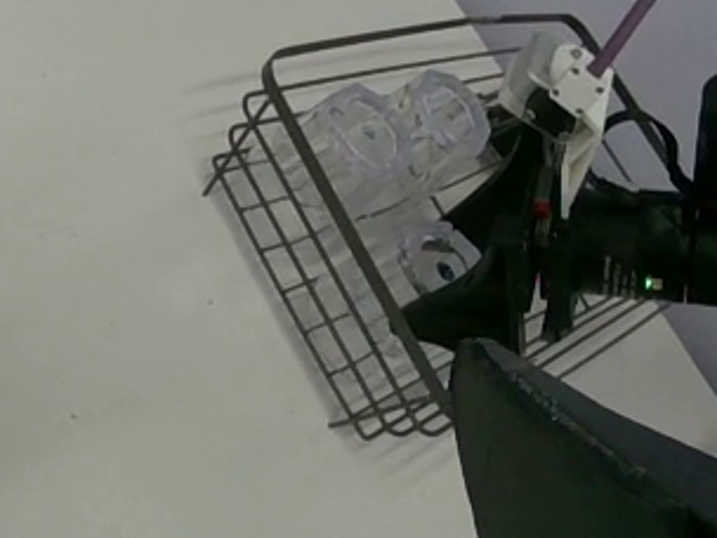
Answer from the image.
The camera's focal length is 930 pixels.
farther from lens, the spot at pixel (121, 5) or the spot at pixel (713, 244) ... The spot at pixel (121, 5).
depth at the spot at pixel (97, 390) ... 50.3cm.
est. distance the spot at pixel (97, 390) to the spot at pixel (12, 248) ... 9.5cm.
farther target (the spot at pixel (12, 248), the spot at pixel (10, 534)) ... The spot at pixel (12, 248).
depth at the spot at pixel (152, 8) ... 67.1cm.
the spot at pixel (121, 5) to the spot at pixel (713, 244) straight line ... 42.6cm.
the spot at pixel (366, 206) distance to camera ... 67.6cm.
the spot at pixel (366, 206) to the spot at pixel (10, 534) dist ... 34.4cm.
